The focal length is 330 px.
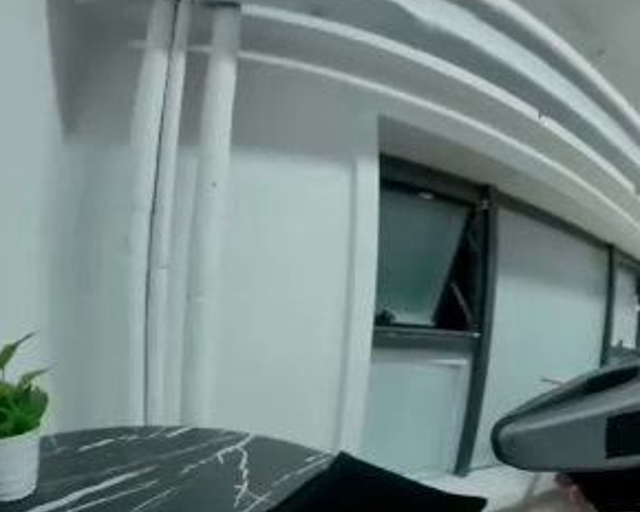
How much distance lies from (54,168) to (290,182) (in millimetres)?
758

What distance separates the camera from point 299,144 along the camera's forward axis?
47.38 inches

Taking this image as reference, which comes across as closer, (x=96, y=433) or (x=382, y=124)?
(x=96, y=433)

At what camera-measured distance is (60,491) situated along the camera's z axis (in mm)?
282

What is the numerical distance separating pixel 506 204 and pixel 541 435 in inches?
83.71

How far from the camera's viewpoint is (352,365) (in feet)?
3.904

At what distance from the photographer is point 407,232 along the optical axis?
1.829m

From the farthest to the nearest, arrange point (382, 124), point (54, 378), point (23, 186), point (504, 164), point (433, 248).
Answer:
point (433, 248) > point (504, 164) > point (382, 124) > point (54, 378) > point (23, 186)

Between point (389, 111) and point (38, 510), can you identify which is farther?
point (389, 111)

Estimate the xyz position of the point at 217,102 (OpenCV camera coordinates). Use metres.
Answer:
(-0.269, -0.447, 0.931)

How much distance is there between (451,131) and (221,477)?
5.214ft

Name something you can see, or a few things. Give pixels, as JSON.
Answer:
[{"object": "bag", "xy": [391, 506]}]

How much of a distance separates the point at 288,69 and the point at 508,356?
184.6 centimetres

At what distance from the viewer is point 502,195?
1.964 meters

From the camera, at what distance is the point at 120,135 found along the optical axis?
98.6 cm

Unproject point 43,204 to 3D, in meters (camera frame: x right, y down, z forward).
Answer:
(-0.765, -0.201, 0.778)

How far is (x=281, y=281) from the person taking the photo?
1.108 meters

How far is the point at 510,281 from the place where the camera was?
6.364 ft
